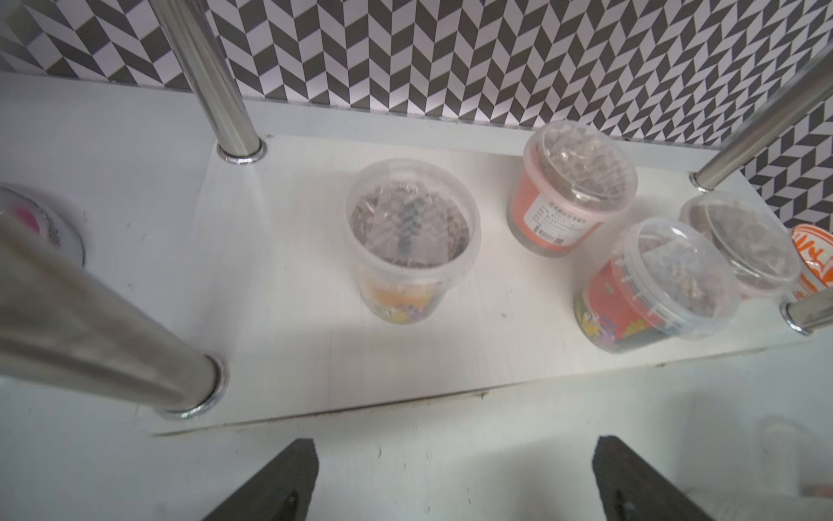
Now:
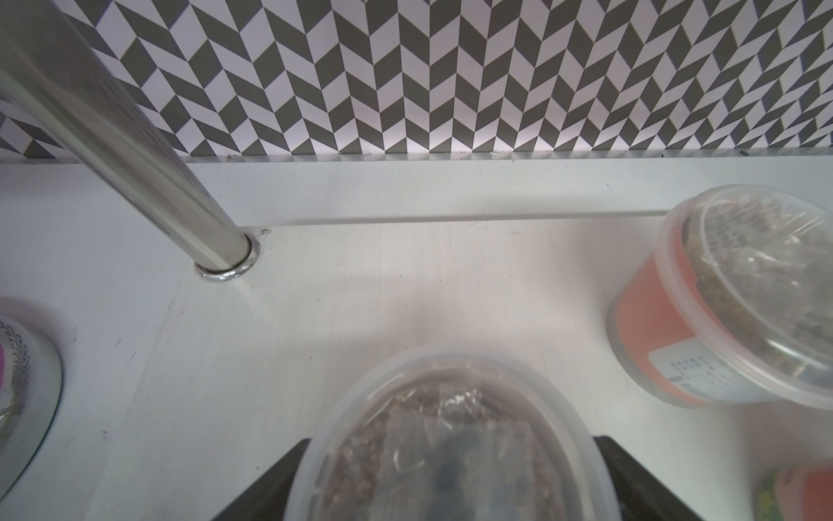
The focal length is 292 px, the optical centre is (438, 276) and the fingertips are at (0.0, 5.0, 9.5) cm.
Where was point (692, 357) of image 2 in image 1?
[539, 208]
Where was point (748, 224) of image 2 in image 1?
[568, 141]
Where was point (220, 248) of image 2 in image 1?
[244, 137]
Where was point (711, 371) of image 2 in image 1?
[548, 213]
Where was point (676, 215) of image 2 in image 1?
[533, 137]
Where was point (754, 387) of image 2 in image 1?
[565, 217]
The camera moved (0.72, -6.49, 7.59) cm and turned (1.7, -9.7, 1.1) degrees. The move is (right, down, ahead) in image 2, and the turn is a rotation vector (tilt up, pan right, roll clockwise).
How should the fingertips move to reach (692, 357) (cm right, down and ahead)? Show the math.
In image 1: (539, 208)
Lens distortion: small
Corrected for the turn = (539, 208) rotated by (-1.7, 9.7, -1.1) degrees = (596, 210)
Shift in y = 210 − 357 = -147 px
Pixels from centre = 210 − 276 = -66 px
Depth = (focal length × move down − pixels from centre × move ahead) ÷ shift = (292 × (-6.49) − (-66) × 7.59) ÷ (-147) = (-1895.08 − (-500.94)) ÷ (-147) = -1394.14 ÷ (-147) = 9.5 cm
Right of the camera = (x − centre x) × depth ÷ focal length = (692 − 438) × 9.5 ÷ 292 = 8.3 cm
Down from the camera = (y − centre y) × depth ÷ focal length = (357 − 276) × 9.5 ÷ 292 = 2.6 cm
From the fingertips = (right, down, depth) − fingertips = (8.3, 2.6, 9.5) − (0.0, 5.0, 9.5) = (8.3, -2.4, 0.0) cm
Between the fingers? no
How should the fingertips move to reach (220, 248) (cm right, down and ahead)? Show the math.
In image 1: (244, 137)
Lens distortion: small
Corrected for the turn = (244, 137) rotated by (-1.7, 9.7, -1.1) degrees = (308, 162)
Shift in x = 308 − 220 = 88 px
Pixels from centre = 308 − 438 = -130 px
Depth = (focal length × move right − pixels from centre × move ahead) ÷ shift = (292 × 0.72 − (-130) × 7.59) ÷ 88 = (210.24 − (-986.7)) ÷ 88 = 1196.94 ÷ 88 = 13.6 cm
Right of the camera ≈ -10.3 cm
Down from the camera ≈ -1.2 cm
From the fingertips = (right, down, depth) − fingertips = (-10.3, -1.2, 13.6) − (0.0, 5.0, 9.5) = (-10.3, -6.2, 4.1) cm
Between the fingers? no
